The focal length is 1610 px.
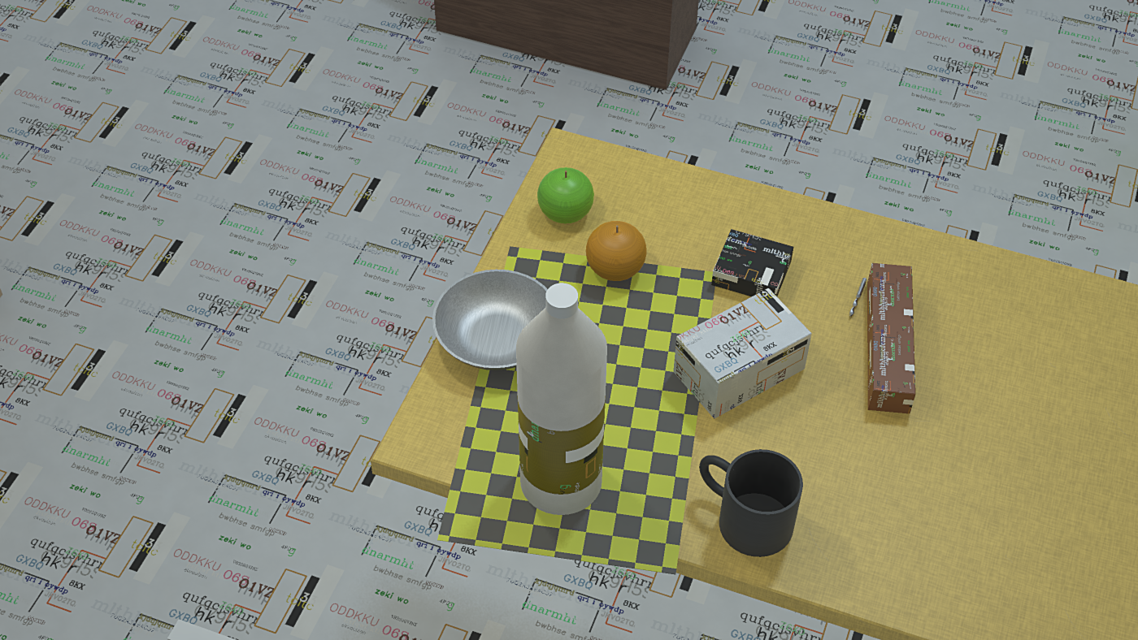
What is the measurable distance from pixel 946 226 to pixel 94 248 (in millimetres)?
1635

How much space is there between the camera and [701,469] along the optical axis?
1686mm

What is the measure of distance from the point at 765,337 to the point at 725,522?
22.5 centimetres

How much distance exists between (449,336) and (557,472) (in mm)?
269

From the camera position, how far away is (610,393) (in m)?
1.802

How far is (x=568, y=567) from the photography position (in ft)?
8.620

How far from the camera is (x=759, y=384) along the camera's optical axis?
70.30 inches

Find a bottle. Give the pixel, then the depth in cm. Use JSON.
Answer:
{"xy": [561, 404], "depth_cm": 154.6}

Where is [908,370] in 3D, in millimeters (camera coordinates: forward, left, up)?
(1777, -376, -56)

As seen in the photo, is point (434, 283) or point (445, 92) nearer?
point (434, 283)

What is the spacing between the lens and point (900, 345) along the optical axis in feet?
5.904

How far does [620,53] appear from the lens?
10.842 feet

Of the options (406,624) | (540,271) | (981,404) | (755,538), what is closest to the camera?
(755,538)

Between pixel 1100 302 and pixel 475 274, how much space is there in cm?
73.5

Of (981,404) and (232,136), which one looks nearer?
(981,404)

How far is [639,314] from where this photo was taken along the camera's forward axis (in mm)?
1873

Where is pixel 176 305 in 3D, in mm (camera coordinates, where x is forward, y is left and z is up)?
(2970, 725, 26)

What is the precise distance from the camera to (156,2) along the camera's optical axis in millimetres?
3508
